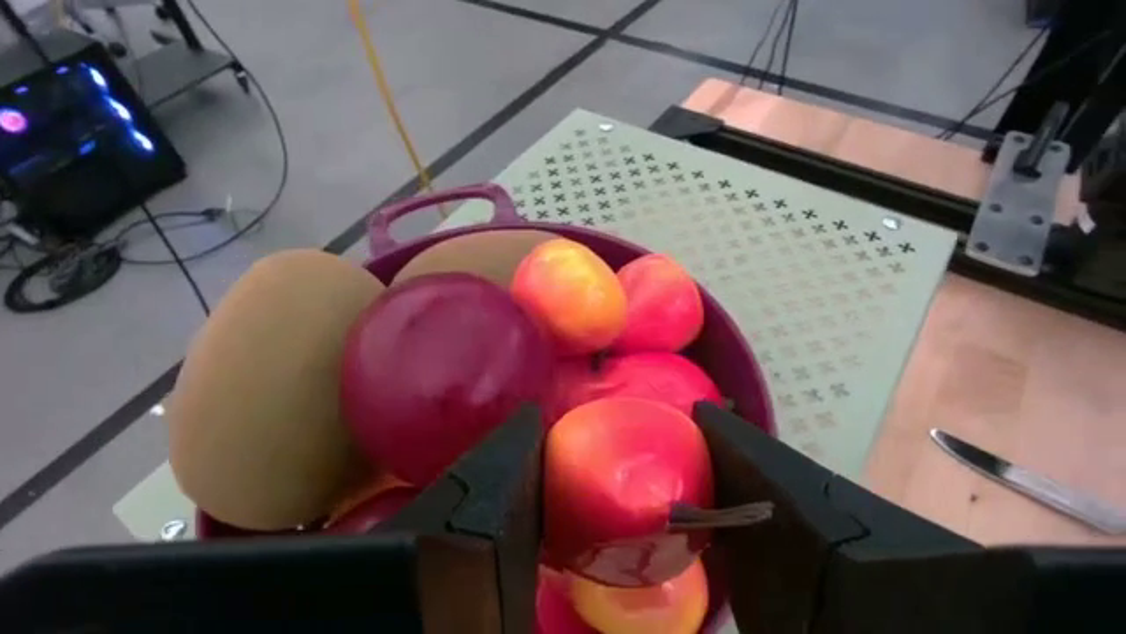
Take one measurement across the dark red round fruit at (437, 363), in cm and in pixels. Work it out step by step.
Real size ≈ 4.2 cm
Edge pixels: (351, 429), (516, 303)
Apparent size = sqrt((516 - 351)^2 + (429 - 303)^2) = 208 px
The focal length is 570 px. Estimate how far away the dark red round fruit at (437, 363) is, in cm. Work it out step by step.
Distance from the camera = focal length * real size / apparent size = 570 * 4.2 / 208 = 11.5 cm
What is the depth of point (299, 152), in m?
2.13
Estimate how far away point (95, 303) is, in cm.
169.2
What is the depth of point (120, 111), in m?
1.84
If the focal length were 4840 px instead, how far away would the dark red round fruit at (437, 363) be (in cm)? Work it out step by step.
Distance from the camera = focal length * real size / apparent size = 4840 * 4.2 / 208 = 97.7 cm
